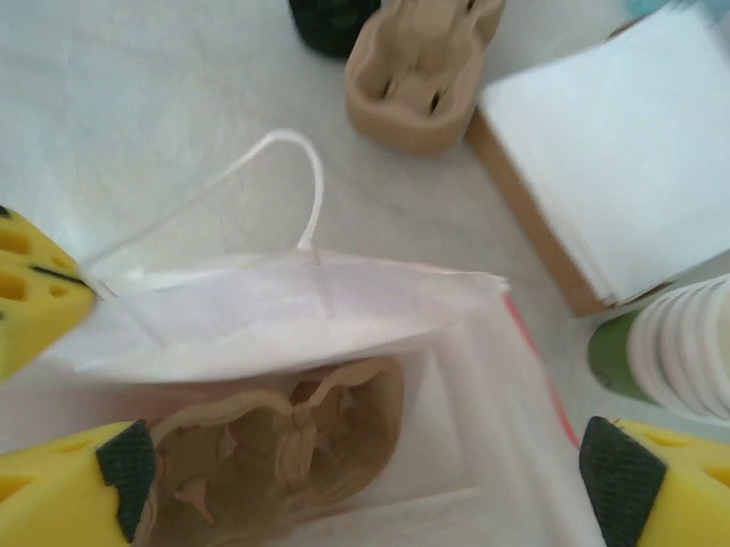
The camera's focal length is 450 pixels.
How far ahead of the fingertips is the pulp carrier at (274, 443), measured along the gripper's pointing direction (inches)? Tell me briefly.
About 5.5 in, forward only.

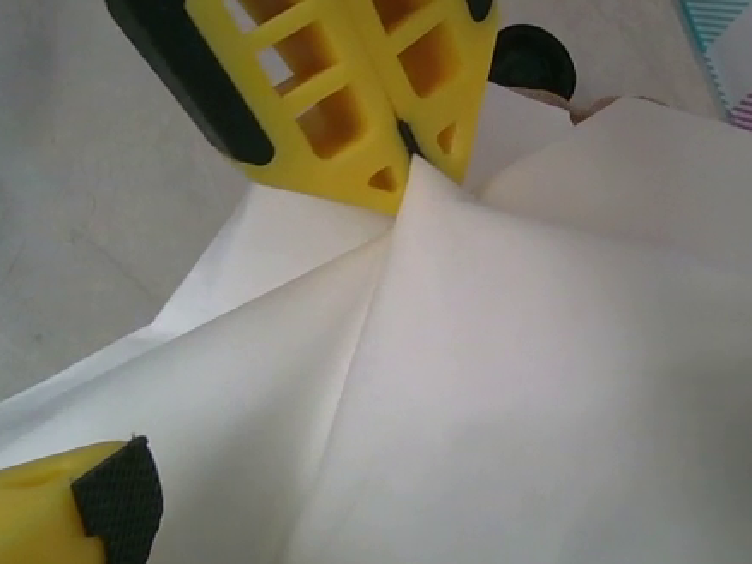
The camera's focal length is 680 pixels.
How far ahead of the fingertips is the white paper sheet at (615, 374), measured along the gripper's pointing direction (inches)? Tell me briefly.
About 0.9 in, forward only.

